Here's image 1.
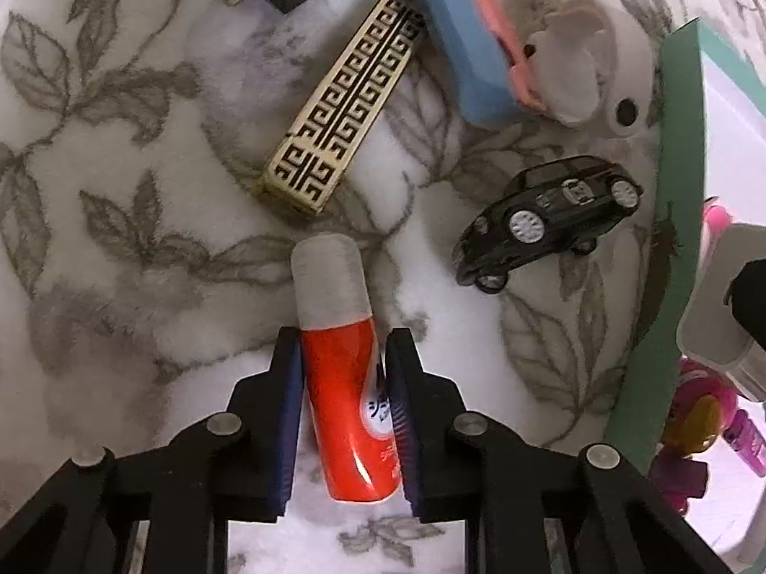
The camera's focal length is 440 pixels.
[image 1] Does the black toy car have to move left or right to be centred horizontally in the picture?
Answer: Left.
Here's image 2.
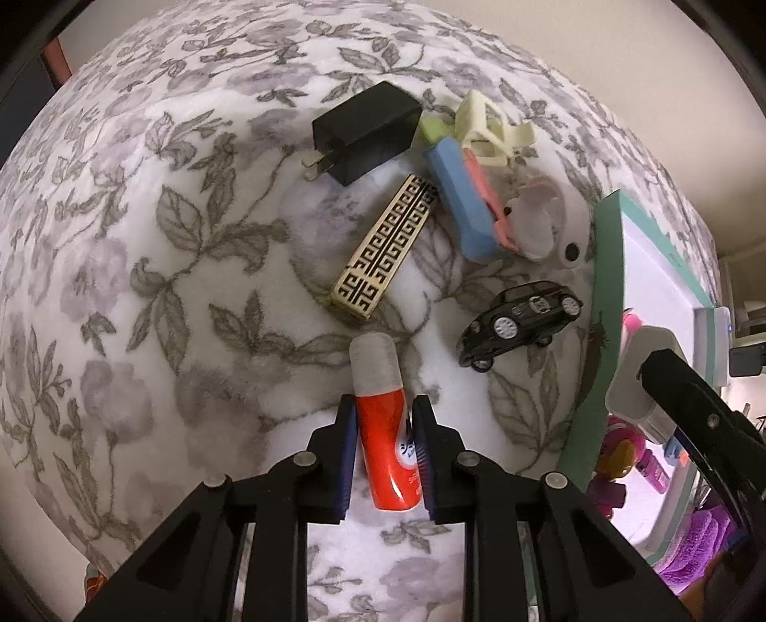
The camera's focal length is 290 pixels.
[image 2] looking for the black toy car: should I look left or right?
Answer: Right.
